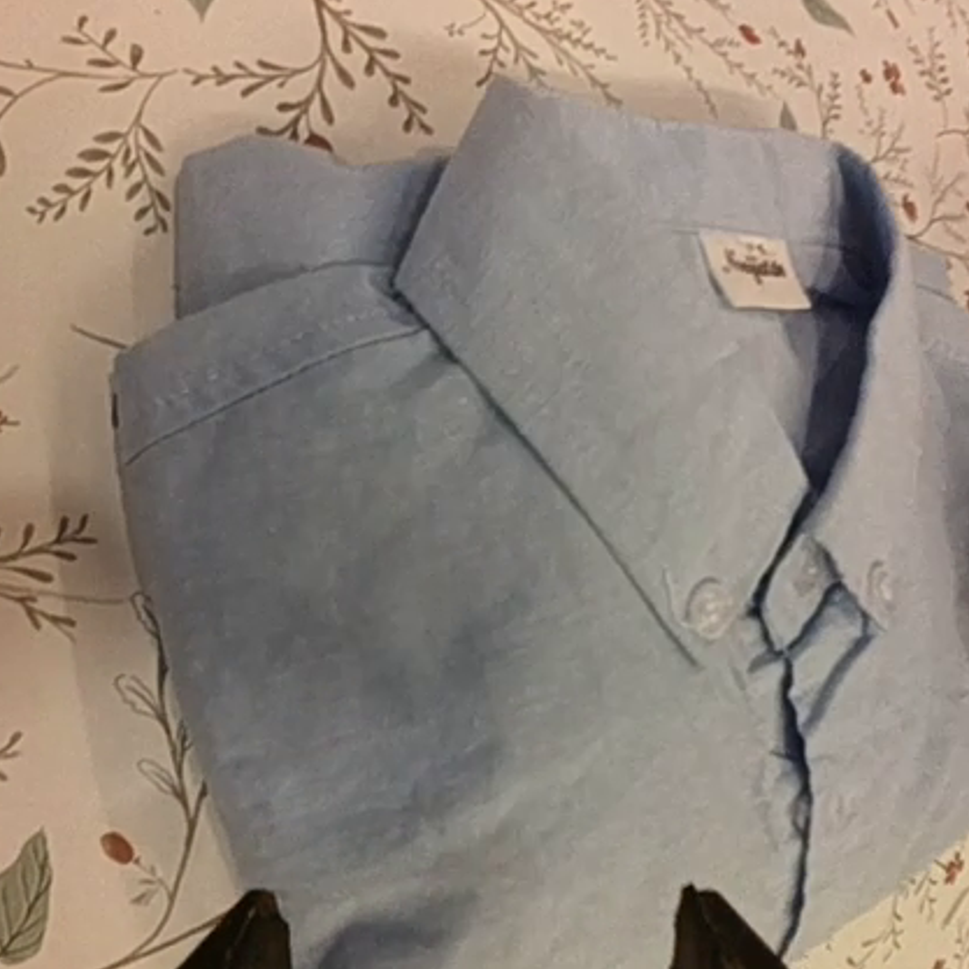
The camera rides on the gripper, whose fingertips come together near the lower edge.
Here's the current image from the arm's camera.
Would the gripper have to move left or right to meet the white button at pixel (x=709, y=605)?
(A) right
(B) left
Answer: (A) right
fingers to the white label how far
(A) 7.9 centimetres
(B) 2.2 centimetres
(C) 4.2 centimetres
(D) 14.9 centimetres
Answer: (D) 14.9 centimetres
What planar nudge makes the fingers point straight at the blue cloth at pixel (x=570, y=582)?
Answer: Right by 1.6 centimetres and up by 1.7 centimetres
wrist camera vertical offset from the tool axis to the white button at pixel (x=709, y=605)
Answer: Up by 0.6 centimetres
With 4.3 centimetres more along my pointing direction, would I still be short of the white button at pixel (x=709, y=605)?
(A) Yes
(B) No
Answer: (A) Yes
